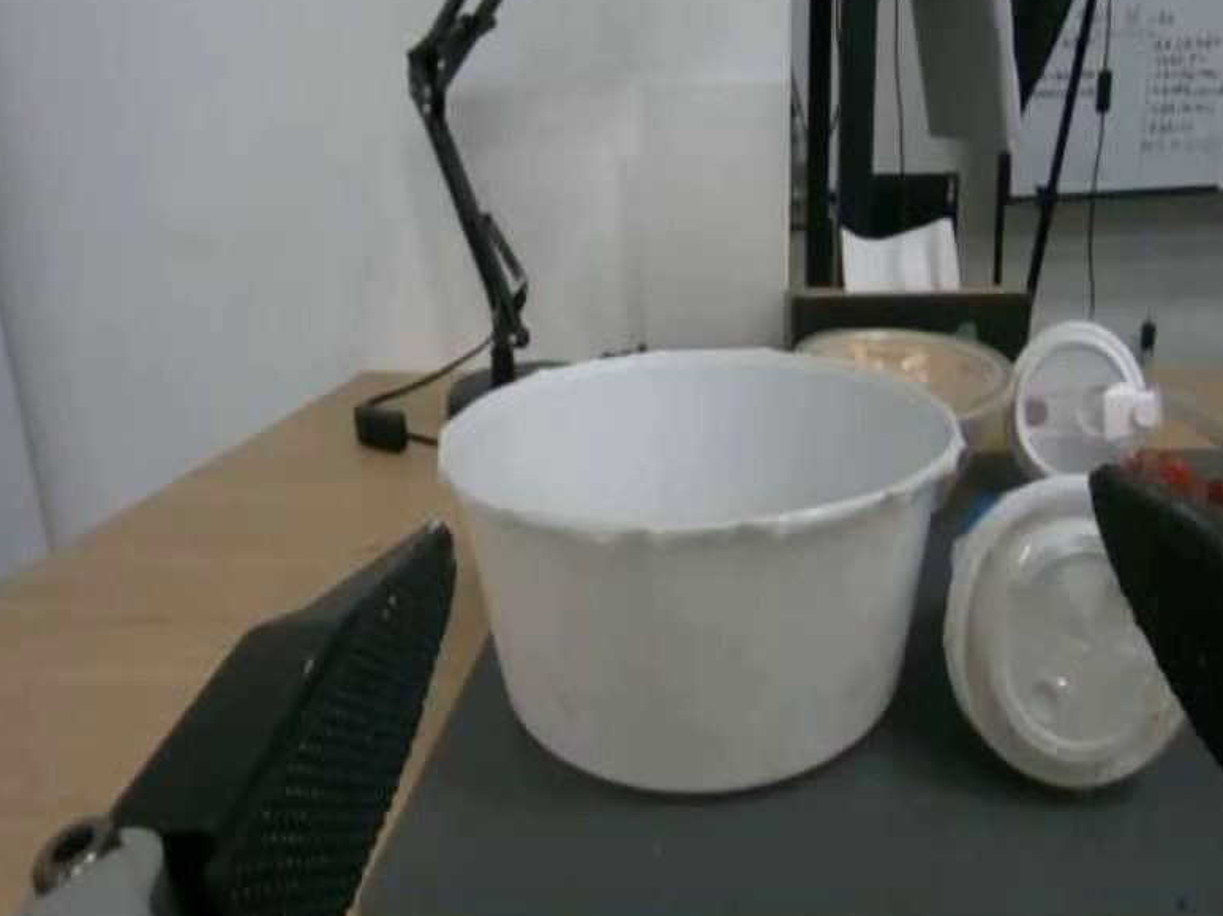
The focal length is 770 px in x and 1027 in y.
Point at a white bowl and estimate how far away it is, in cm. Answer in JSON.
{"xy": [689, 637], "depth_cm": 26.0}
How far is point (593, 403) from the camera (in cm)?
43.1
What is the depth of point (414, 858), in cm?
26.5
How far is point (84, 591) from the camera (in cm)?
43.8
